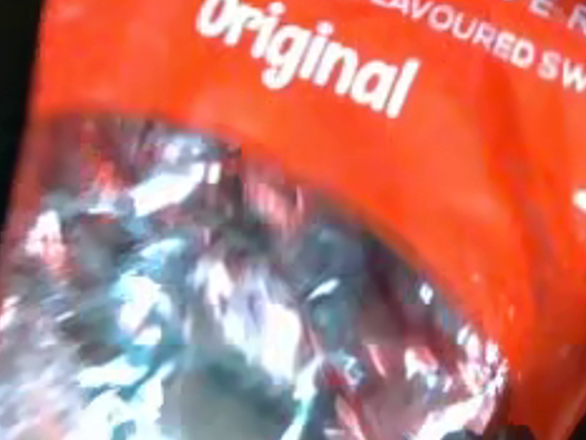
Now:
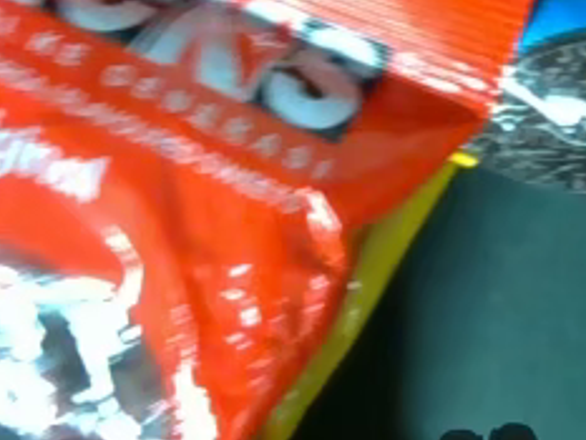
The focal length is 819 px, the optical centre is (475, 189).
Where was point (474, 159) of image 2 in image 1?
out of view
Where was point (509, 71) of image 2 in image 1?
out of view
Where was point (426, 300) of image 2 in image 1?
out of view
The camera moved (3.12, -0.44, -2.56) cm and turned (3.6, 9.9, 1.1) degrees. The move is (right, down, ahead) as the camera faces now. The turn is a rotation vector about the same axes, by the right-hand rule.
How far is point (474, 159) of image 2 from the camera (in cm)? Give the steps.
Match in image 1: out of view, so can't triangulate
Estimated depth ≈ 14.4 cm
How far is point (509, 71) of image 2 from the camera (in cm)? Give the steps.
Match in image 1: out of view, so can't triangulate
Estimated depth ≈ 13.0 cm
